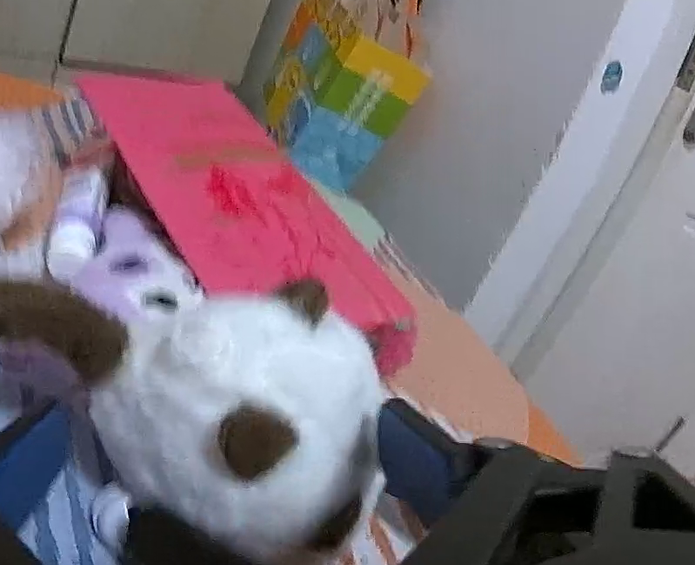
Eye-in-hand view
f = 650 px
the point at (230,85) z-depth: 113.9 centimetres
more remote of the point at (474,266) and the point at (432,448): the point at (474,266)
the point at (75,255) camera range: 22.6 centimetres
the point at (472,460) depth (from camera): 11.2 centimetres
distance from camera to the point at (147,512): 15.0 centimetres
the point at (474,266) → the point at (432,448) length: 62.7 centimetres
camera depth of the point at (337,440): 15.0 centimetres
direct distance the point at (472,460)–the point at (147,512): 8.5 centimetres
